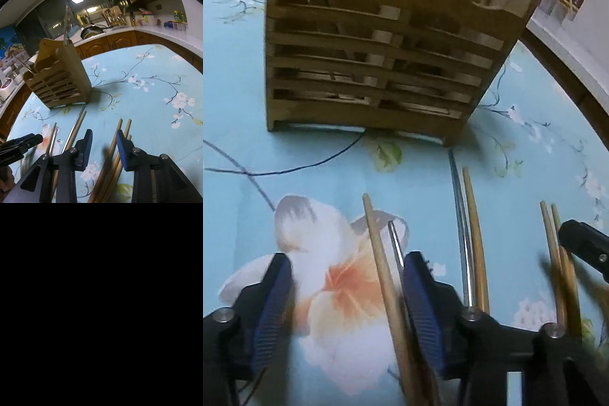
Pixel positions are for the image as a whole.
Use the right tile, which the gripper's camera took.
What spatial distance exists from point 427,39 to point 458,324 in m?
0.133

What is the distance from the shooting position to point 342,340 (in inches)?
4.79

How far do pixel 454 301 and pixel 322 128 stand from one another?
14.1 centimetres

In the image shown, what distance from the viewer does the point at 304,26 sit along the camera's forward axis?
114 millimetres

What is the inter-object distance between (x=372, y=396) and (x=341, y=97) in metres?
0.163

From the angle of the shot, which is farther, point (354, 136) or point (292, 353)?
point (354, 136)

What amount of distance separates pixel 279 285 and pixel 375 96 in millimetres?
118

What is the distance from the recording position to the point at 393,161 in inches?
7.47

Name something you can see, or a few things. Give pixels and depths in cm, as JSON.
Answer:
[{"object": "slatted wooden utensil holder", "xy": [380, 51], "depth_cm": 13.6}, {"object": "wooden chopstick", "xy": [383, 278], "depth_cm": 14.6}]

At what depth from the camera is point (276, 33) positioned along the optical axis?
111 mm

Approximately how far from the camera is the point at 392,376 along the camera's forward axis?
121 mm

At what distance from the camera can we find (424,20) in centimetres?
12.5

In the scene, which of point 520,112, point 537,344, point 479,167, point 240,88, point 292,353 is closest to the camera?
point 537,344

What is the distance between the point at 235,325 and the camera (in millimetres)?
68

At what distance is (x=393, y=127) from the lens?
0.190 m

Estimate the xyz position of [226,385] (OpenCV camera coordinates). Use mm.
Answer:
(-39, 45, 49)

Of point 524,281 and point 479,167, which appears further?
point 479,167

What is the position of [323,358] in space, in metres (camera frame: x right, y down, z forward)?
(-0.034, 0.071, 0.114)
